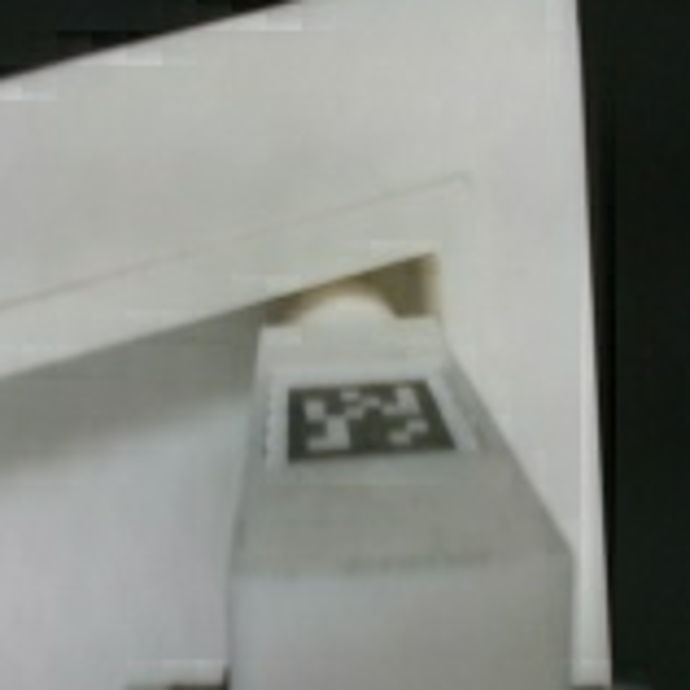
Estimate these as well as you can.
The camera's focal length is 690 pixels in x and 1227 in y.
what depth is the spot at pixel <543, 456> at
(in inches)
about 5.0 inches
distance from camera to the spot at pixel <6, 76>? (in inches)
about 5.5 inches
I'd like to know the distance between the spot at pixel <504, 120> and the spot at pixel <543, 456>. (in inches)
about 1.4 inches
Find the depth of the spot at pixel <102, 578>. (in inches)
about 6.0 inches
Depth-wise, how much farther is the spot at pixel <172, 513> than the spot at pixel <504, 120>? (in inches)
about 1.2 inches
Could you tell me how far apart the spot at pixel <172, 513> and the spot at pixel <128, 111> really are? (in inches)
about 2.2 inches
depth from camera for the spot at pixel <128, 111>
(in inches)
about 4.6 inches
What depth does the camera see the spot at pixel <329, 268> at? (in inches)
about 4.8 inches
